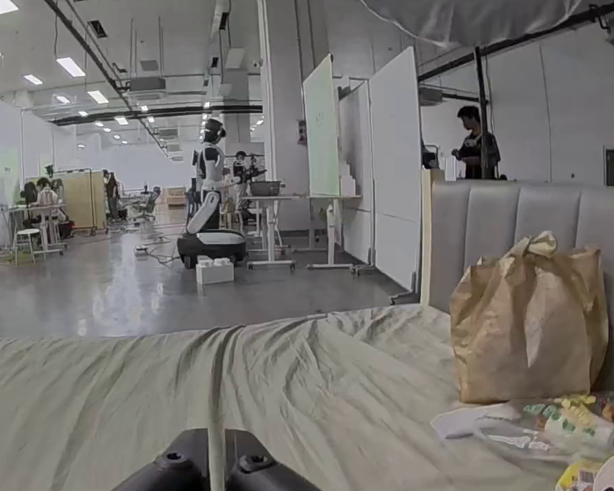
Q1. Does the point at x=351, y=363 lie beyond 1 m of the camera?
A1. no

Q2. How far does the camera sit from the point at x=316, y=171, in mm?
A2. 4433

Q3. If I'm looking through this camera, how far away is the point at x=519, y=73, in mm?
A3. 6461

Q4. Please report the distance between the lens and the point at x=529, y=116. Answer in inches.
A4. 253.8

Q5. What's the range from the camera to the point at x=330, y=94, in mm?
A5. 3876

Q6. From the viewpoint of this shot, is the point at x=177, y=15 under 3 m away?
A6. no

